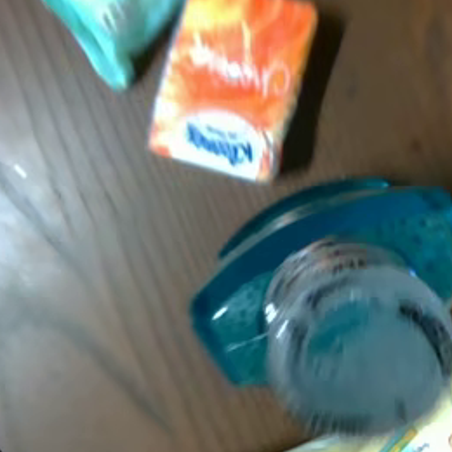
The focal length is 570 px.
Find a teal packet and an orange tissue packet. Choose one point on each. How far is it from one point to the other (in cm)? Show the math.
Teal packet: at (115, 0), depth: about 21.1 cm
Orange tissue packet: at (239, 51), depth: about 22.0 cm
Gap across the image: about 4.8 cm
Depth gap = 22.0 - 21.1 = 0.9 cm
Total distance = sqrt(gap across the image^2 + depth gap^2) = sqrt(4.8^2 + 0.9^2) = 4.9 cm
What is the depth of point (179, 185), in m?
0.26
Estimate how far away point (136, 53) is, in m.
0.24
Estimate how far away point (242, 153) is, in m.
0.23
